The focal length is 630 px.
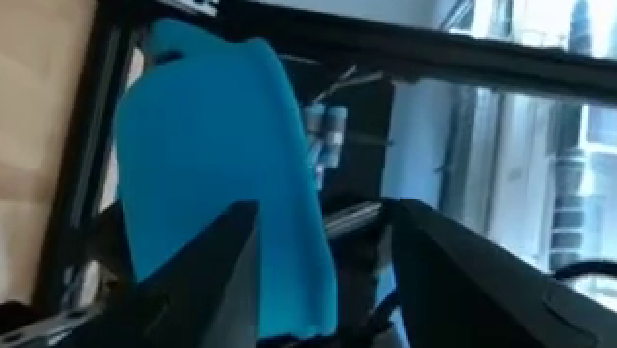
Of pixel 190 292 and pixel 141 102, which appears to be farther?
pixel 141 102

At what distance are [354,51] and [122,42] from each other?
0.722 ft

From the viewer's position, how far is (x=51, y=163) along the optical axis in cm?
53.2

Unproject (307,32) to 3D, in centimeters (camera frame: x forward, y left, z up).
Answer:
(53.9, 0.2, 12.3)

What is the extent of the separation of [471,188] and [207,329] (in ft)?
12.754

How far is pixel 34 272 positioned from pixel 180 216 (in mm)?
458

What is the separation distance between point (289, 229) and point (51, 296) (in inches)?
18.17

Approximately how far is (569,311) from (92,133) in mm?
542

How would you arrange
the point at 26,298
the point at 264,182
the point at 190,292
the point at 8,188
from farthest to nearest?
1. the point at 26,298
2. the point at 8,188
3. the point at 264,182
4. the point at 190,292

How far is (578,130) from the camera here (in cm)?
317.2

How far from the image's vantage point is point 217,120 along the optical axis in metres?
0.133

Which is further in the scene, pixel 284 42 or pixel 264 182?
pixel 284 42

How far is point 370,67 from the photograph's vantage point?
1.784 feet

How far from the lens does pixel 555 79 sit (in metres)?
0.521

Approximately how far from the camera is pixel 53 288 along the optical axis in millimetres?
527

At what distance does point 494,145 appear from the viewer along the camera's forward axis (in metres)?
3.748

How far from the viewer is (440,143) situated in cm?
388.5

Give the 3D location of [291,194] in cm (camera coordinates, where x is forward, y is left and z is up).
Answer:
(12.8, 0.4, -0.4)

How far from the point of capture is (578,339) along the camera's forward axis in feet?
0.211

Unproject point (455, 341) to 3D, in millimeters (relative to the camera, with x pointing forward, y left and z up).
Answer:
(82, -18, -21)

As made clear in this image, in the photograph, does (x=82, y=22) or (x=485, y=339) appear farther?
(x=82, y=22)

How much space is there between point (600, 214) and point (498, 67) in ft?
9.936

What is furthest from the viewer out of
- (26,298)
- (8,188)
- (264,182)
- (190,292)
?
(26,298)
